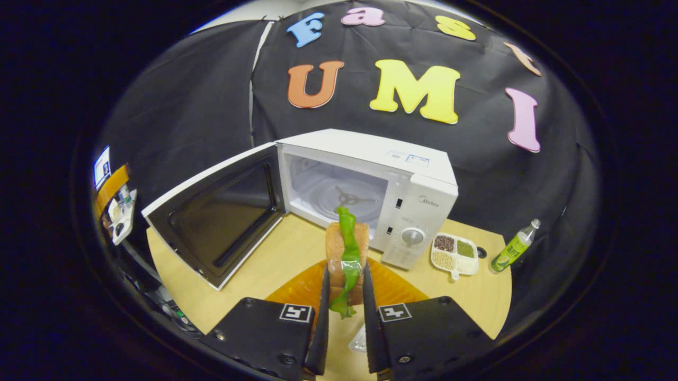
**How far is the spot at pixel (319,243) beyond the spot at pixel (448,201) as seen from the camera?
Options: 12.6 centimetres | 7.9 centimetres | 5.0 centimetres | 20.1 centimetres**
20.1 centimetres

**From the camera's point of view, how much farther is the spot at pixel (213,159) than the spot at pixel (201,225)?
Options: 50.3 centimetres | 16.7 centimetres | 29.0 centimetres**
50.3 centimetres

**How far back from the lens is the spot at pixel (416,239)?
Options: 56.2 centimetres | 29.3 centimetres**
29.3 centimetres

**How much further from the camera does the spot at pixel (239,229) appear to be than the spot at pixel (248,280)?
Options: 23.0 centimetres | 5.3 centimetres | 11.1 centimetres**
5.3 centimetres

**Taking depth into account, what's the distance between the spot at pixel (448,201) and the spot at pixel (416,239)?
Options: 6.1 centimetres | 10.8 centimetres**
10.8 centimetres

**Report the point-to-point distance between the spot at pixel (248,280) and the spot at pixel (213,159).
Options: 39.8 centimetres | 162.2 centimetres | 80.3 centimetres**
80.3 centimetres

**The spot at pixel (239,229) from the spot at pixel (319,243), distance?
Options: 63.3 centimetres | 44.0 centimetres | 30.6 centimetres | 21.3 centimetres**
21.3 centimetres

